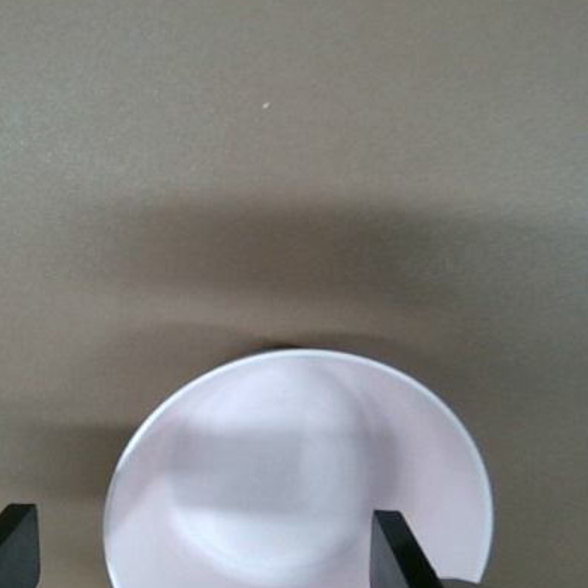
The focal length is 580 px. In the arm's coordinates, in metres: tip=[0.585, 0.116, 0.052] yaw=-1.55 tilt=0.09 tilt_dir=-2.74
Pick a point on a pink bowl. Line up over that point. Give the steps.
Pink bowl: at (284, 498)
Going straight down, the gripper lands at: (209, 470)
Offset right in the picture ≈ 0.028 m
Offset up in the picture ≈ -0.014 m
Picture right, in the arm's axes = (cos(yaw), sin(yaw)) = (cos(-1.55), sin(-1.55)) = (0.021, -1.000)
Picture up, in the arm's axes = (-sin(yaw), cos(yaw)) = (1.000, 0.021)
Move = offset right × picture right + offset up × picture up = 0.028 × (0.021, -1.000) + (-0.014) × (1.000, 0.021) = (-0.013, -0.028) m
Goal = tip + move = (0.585, 0.116) + (-0.013, -0.028) = (0.572, 0.088) m
Distance to move = √((-0.013)² + (-0.028)²) = 0.031 m
Lined up before moving (within 0.02 m)? 0.031 ≥ 0.02, so no
